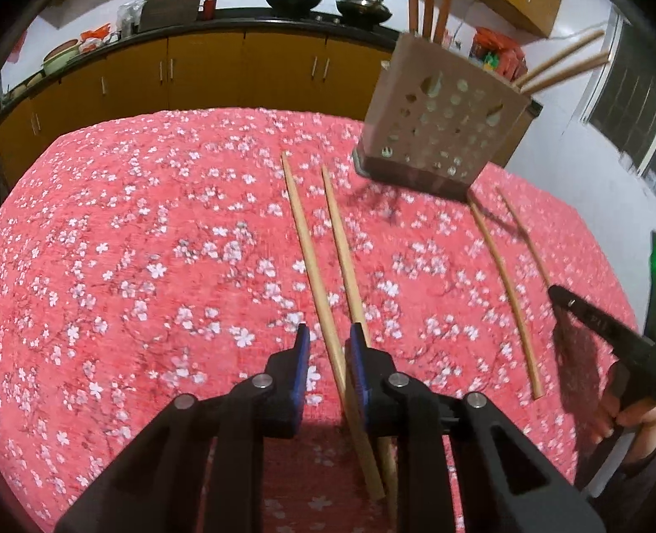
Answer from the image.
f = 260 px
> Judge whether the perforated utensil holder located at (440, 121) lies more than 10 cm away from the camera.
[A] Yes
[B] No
A
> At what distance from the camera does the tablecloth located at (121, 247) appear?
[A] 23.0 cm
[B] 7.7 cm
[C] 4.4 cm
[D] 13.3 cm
D
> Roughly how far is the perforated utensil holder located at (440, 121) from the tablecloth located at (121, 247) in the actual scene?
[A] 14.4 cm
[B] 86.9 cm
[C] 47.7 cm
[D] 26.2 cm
D
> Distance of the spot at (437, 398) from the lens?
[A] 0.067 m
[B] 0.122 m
A
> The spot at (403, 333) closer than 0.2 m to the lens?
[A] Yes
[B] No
A
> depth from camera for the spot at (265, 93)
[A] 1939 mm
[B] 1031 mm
B
